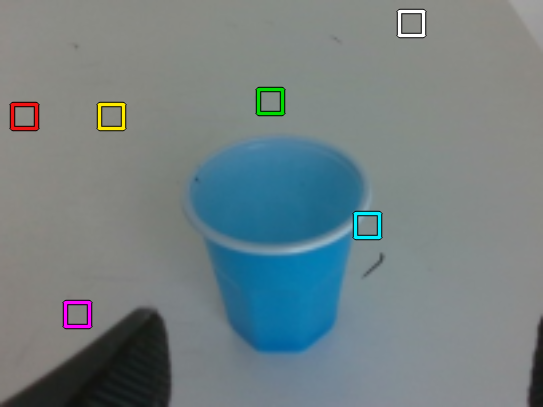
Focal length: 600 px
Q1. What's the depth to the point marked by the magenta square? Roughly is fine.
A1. 29 centimeters

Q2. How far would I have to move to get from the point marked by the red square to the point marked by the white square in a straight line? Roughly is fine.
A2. 33 centimeters

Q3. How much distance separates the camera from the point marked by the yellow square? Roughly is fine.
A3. 42 centimeters

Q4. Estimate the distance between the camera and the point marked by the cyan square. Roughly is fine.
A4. 33 centimeters

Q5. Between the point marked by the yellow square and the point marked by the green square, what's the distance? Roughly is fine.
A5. 11 centimeters

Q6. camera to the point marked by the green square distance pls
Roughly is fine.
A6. 43 centimeters

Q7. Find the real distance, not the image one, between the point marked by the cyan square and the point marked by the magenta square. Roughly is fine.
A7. 15 centimeters

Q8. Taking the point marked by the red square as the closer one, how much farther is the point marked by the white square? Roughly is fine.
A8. 11 centimeters

